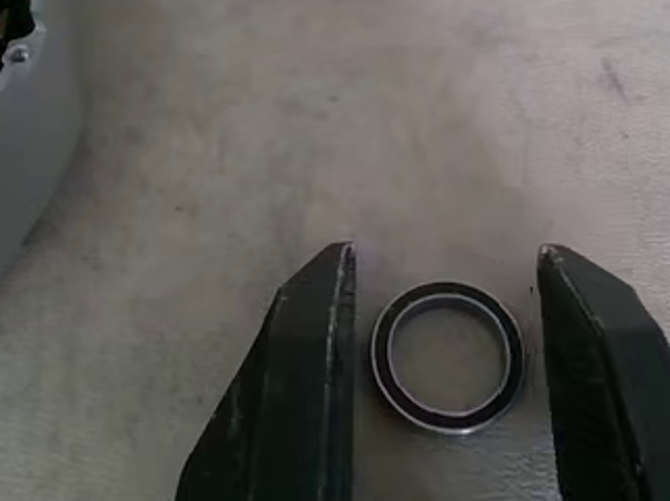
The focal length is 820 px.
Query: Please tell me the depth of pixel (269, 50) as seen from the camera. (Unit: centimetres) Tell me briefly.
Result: Pixel (269, 50) is at a depth of 12.2 centimetres.
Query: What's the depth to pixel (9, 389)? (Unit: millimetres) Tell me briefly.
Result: The camera is separated from pixel (9, 389) by 101 millimetres.
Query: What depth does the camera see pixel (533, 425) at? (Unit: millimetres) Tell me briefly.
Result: Pixel (533, 425) is at a depth of 103 millimetres.
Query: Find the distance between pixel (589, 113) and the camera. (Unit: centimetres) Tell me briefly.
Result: The camera sees pixel (589, 113) at a depth of 12.3 centimetres.
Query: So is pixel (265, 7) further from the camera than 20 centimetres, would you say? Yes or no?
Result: No
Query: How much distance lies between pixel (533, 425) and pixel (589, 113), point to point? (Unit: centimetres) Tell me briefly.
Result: Taking depth into account, pixel (533, 425) and pixel (589, 113) are 4.9 centimetres apart.
